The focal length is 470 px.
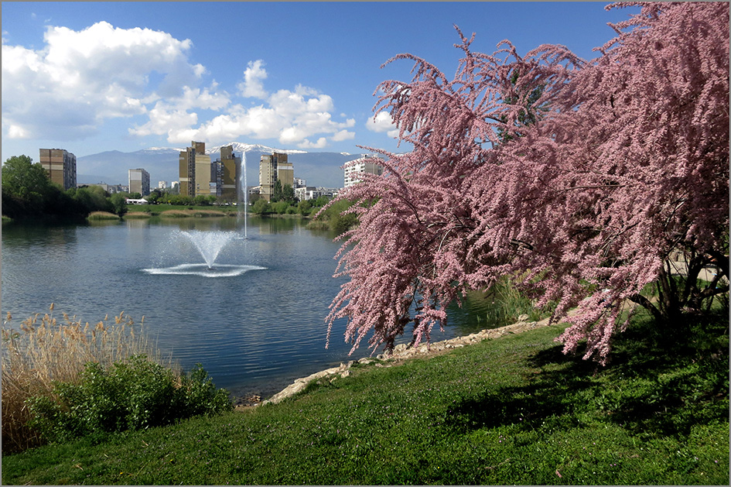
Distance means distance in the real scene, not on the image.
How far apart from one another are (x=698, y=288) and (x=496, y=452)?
6.53 m

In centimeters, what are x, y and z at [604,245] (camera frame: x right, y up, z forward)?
(260, -3, 511)

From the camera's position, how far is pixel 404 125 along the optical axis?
625cm

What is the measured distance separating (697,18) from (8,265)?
102 feet

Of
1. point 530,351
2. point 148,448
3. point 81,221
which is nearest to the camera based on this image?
point 148,448

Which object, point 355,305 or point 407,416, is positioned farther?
point 407,416

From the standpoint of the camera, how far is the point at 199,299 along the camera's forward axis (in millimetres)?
19469

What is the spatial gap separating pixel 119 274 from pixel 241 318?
11.3m

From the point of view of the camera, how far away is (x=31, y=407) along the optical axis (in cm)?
742

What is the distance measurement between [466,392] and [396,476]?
2.61m

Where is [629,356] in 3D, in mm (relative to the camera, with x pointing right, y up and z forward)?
(4227, -1810, 7527)

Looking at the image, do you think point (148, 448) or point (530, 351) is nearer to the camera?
point (148, 448)

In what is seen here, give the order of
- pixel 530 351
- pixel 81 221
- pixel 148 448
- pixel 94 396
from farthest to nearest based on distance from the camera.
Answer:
pixel 81 221 → pixel 530 351 → pixel 94 396 → pixel 148 448

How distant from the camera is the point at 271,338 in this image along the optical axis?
48.1 ft

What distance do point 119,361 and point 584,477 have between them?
26.5 feet

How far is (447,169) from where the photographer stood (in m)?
5.72

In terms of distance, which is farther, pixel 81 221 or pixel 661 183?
pixel 81 221

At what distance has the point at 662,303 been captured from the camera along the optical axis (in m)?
8.66

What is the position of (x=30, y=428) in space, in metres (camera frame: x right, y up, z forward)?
(-5.28, -2.91, 7.40)

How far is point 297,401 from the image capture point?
8.75 metres

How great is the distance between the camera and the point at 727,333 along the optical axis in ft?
24.6

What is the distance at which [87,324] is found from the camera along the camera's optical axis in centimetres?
922

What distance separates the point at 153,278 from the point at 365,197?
69.1ft
